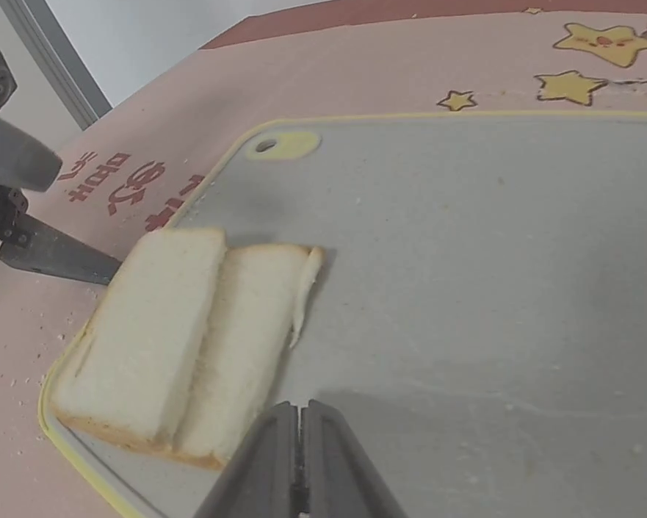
the spot at pixel (520, 227) or the spot at pixel (78, 6) nearer to camera
Options: the spot at pixel (520, 227) | the spot at pixel (78, 6)
=> the spot at pixel (520, 227)
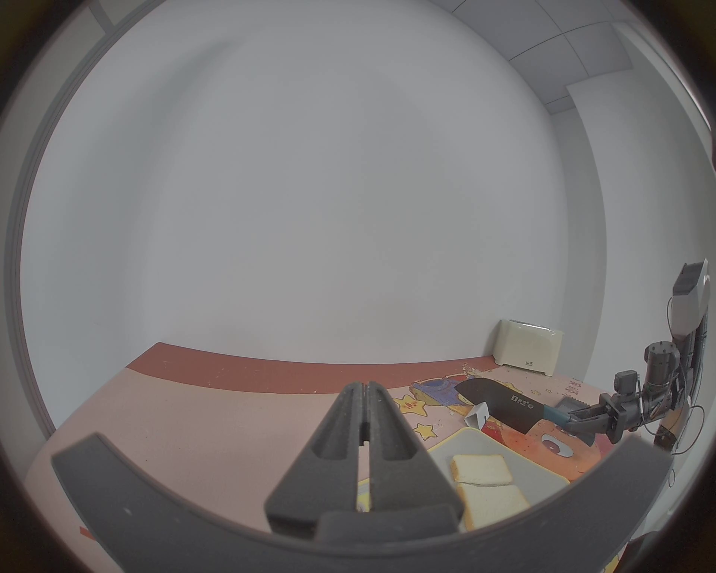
the spot at pixel (352, 308) or the spot at pixel (505, 181) nearer to camera
Options: the spot at pixel (505, 181) | the spot at pixel (352, 308)
=> the spot at pixel (352, 308)
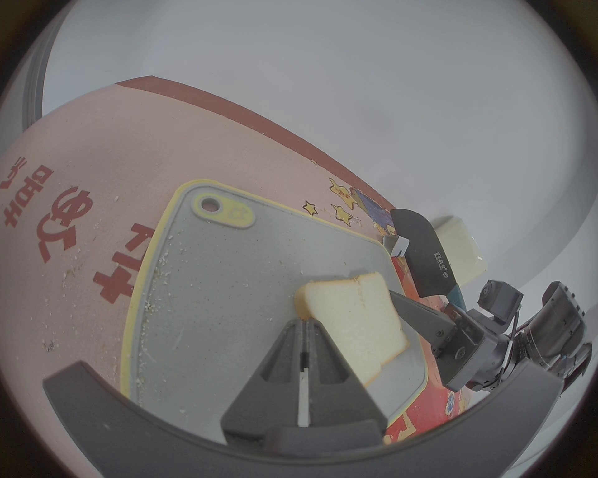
the spot at pixel (286, 119) or the spot at pixel (330, 345) nearer to camera
Options: the spot at pixel (330, 345) | the spot at pixel (286, 119)
=> the spot at pixel (330, 345)
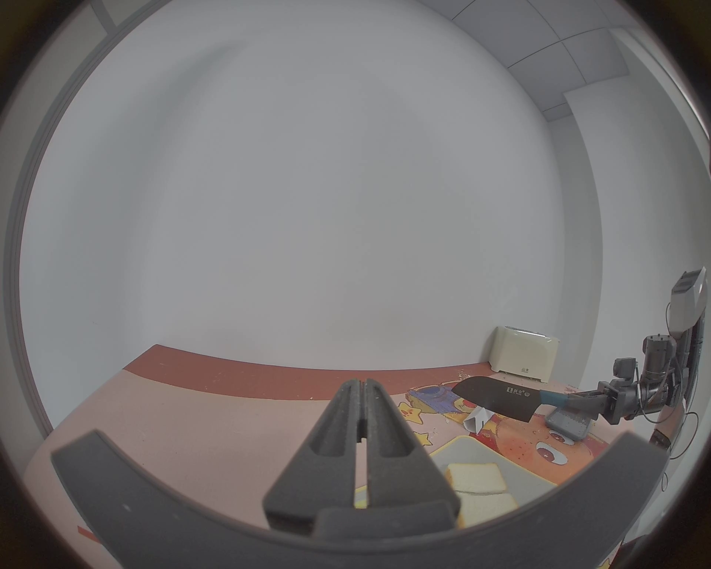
the spot at pixel (182, 247) or the spot at pixel (471, 446) nearer to camera
Options: the spot at pixel (182, 247) | the spot at pixel (471, 446)
=> the spot at pixel (471, 446)
